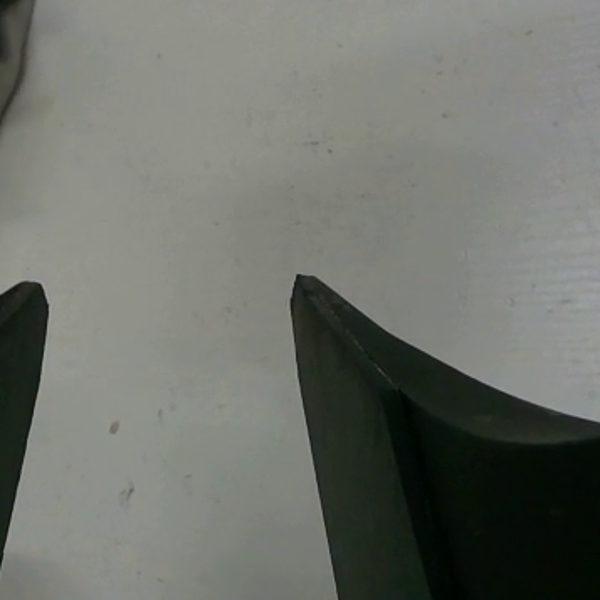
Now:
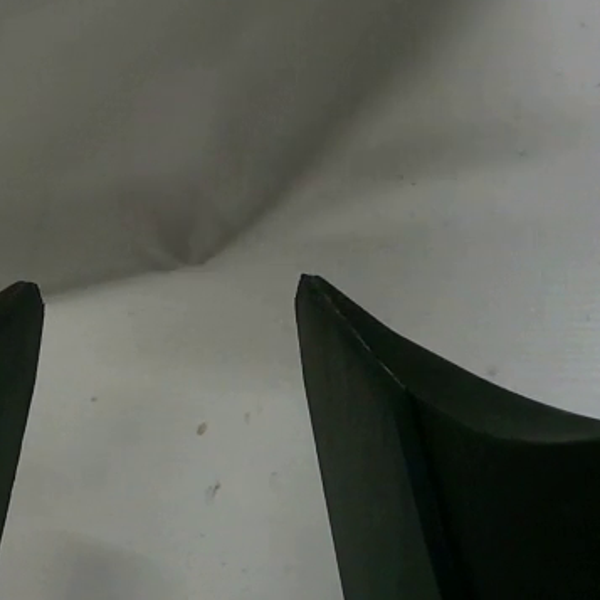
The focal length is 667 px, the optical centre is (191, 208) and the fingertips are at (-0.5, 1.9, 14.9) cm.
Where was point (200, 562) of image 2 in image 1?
[116, 570]
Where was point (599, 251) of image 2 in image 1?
[526, 225]
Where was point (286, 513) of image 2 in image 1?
[201, 519]
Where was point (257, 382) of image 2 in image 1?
[170, 377]
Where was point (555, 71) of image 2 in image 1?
[482, 16]
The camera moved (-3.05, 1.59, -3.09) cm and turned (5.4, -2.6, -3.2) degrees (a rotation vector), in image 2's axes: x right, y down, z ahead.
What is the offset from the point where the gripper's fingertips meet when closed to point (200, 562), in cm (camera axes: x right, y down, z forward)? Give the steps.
Match in image 1: (116, 570)
Lens distortion: small
Corrected for the turn = (116, 570) rotated by (-5.4, 2.6, 3.2) degrees = (120, 650)
Shift in y = 650 - 562 = 88 px
Pixels from centre = 650 - 208 = 442 px
Depth = (focal length * move down - pixels from centre * move ahead) / shift = (667 * 1.59 - 442 * (-3.09)) / 88 = (1060.53 - (-1365.78)) / 88 = 2426.31 / 88 = 27.6 cm
Right of the camera ≈ 0.4 cm
Down from the camera ≈ 14.8 cm
From the fingertips = (right, down, depth) - fingertips = (0.4, 14.8, 27.6) - (-0.5, 1.9, 14.9) = (0.9, 12.9, 12.7) cm
Between the fingers? no
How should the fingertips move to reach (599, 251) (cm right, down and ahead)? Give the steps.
Match in image 1: (526, 225)
Lens distortion: small
Corrected for the turn = (526, 225) rotated by (-5.4, 2.6, 3.2) degrees = (565, 310)
Shift in y = 310 - 251 = 59 px
Pixels from centre = 310 - 208 = 102 px
Depth = (focal length * move down - pixels from centre * move ahead) / shift = (667 * 1.59 - 102 * (-3.09)) / 59 = (1060.53 - (-315.18)) / 59 = 1375.71 / 59 = 23.3 cm
Right of the camera ≈ 14.4 cm
Down from the camera ≈ 1.5 cm
From the fingertips = (right, down, depth) - fingertips = (14.4, 1.5, 23.3) - (-0.5, 1.9, 14.9) = (14.9, -0.4, 8.4) cm
Between the fingers? no
